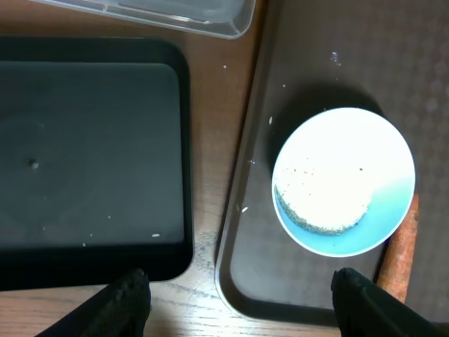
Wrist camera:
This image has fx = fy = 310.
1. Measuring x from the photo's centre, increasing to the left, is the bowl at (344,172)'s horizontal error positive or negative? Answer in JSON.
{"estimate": "negative"}
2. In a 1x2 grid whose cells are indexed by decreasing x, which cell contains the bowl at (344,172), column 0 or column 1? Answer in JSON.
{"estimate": "column 0"}
